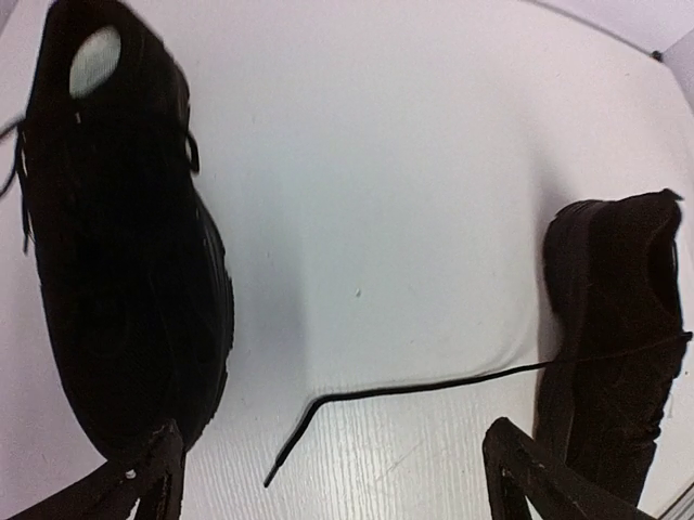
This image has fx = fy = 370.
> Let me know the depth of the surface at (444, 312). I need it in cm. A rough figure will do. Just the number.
25
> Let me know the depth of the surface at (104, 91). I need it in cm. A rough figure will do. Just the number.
14
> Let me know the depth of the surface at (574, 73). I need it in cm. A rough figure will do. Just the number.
37
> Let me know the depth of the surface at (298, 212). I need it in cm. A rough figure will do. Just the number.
25
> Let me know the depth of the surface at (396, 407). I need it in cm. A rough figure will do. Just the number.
23
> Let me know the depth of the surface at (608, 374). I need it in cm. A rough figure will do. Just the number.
21
